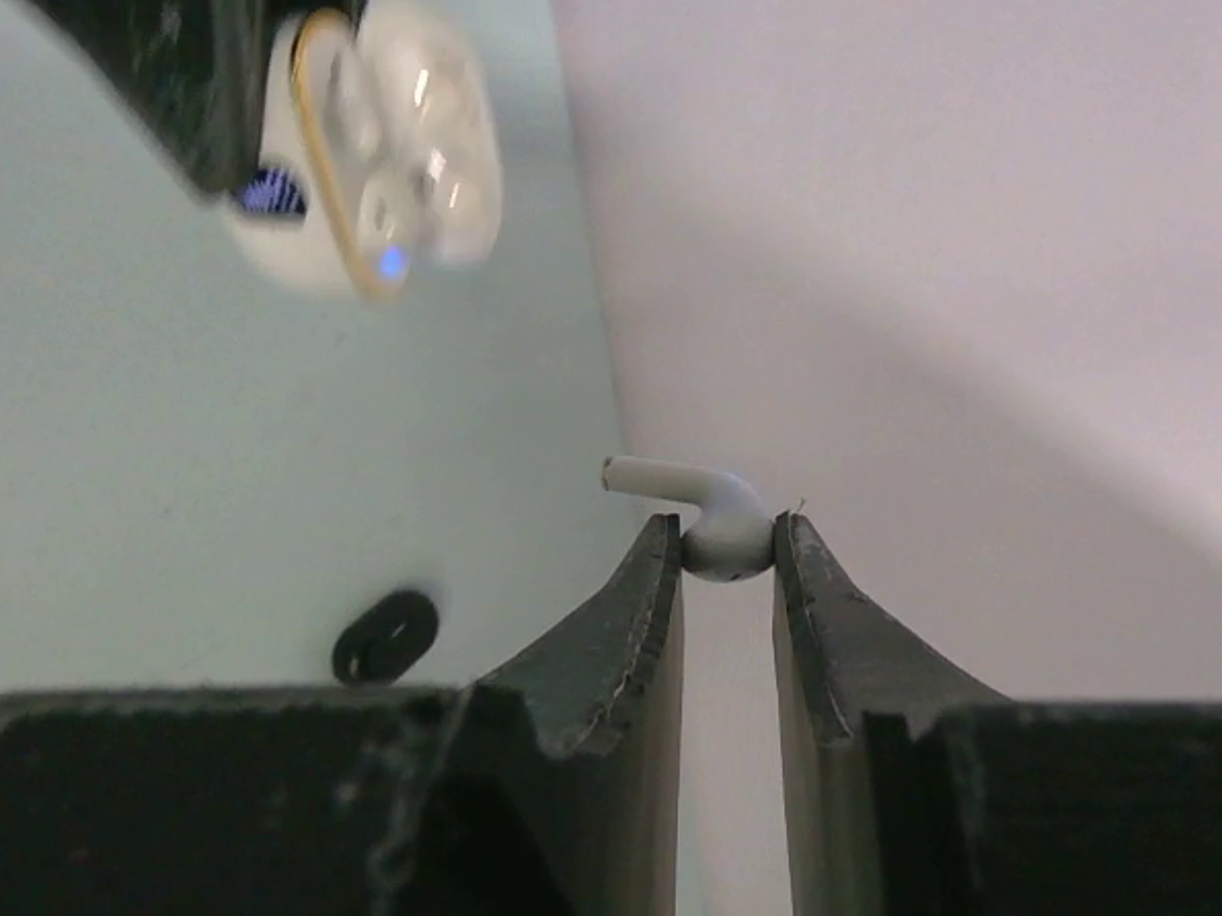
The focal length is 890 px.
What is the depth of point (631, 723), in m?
0.06
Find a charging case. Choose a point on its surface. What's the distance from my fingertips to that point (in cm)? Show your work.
Where the fingertips would meet: at (731, 528), depth: about 14.9 cm
Charging case: at (372, 196), depth: about 16.9 cm
Forward = object depth - fingertip depth = 16.9 - 14.9 = 2.0 cm
Right of the fingertips: about -6.9 cm
Down from the fingertips: about -6.1 cm
Total distance = sqrt(forward^2 + right^2 + down^2) = sqrt(2.0^2 + (-6.9)^2 + (-6.1)^2) = 9.4 cm
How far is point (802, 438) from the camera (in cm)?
66.1
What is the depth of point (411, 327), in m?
0.52
